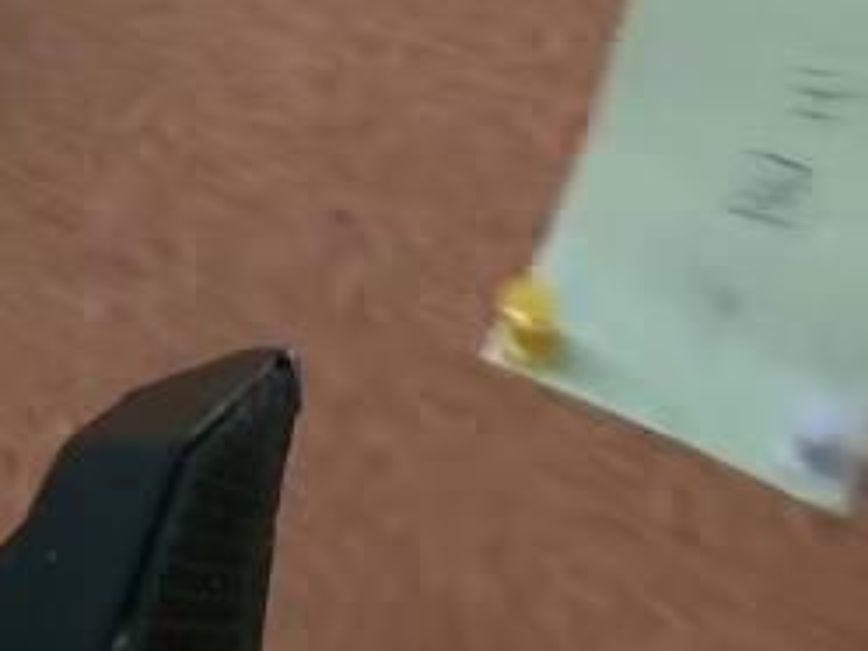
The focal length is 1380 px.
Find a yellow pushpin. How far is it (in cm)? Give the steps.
Location: (526, 302)
Edges: (522, 279), (537, 365)
Size in pixels = sqrt((537 - 522)^2 + (365 - 279)^2) = 87 px
True size: about 1.2 cm
Distance = focal length * true size / size in pixels = 1380 * 1.2 / 87 = 19.0 cm
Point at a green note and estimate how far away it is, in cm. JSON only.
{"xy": [817, 57], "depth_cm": 18.1}
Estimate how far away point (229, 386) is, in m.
0.093
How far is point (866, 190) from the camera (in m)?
0.181
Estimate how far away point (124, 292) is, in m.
0.191
